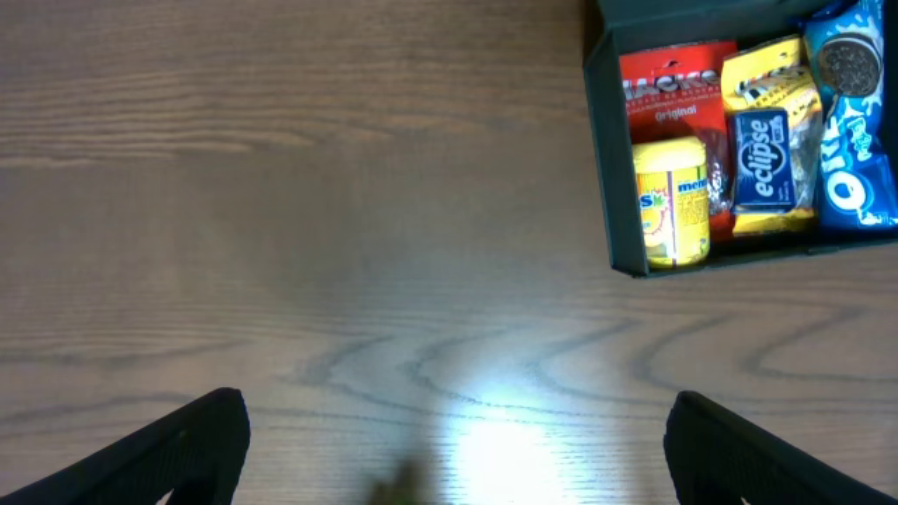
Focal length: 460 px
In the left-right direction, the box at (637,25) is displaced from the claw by 132 millimetres right.
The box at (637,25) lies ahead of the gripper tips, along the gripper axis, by 290 millimetres.
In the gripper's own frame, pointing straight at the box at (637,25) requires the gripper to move up.
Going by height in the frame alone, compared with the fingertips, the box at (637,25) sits higher.
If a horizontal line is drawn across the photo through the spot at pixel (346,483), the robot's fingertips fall above it.
